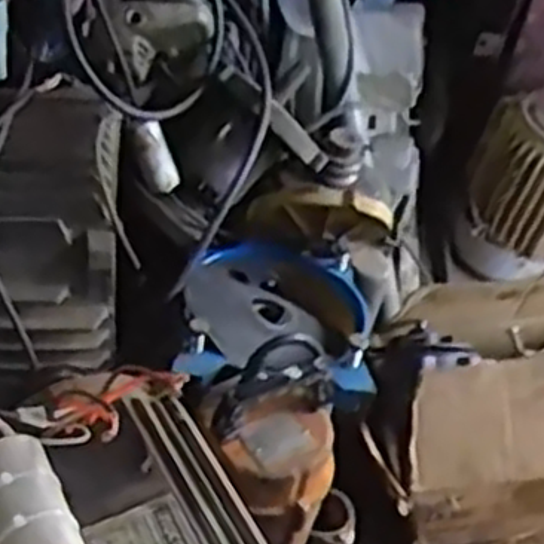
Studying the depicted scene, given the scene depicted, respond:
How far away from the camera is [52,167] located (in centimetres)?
99.3

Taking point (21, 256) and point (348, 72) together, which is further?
point (348, 72)

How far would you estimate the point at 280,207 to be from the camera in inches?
42.25

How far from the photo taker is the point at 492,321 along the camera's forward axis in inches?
49.89

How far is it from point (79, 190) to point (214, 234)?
199 millimetres

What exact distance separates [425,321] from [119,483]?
2.253ft

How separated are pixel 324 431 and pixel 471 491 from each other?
0.26m

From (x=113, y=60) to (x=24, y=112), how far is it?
0.489 ft

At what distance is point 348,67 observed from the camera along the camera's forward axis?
1382 millimetres

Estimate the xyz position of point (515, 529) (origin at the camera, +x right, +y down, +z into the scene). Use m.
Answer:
(0.275, 0.294, 1.146)

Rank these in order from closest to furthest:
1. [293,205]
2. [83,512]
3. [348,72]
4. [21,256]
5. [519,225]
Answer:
[83,512] → [21,256] → [293,205] → [348,72] → [519,225]

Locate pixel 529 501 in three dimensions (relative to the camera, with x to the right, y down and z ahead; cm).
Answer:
(28.4, 25.6, 112.0)

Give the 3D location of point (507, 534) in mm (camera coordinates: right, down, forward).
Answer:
(268, 301, 1149)

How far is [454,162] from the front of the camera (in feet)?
5.90

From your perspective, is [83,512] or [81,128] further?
[81,128]

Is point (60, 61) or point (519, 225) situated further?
point (519, 225)

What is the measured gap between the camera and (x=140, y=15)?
1.13 m

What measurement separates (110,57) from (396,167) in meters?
0.49

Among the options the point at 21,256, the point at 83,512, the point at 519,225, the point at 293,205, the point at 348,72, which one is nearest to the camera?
the point at 83,512

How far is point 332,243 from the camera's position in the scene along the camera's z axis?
1.11m

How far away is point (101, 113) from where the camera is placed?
3.461 ft

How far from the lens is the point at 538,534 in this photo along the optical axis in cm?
115.0

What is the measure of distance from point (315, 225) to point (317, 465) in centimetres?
29.4
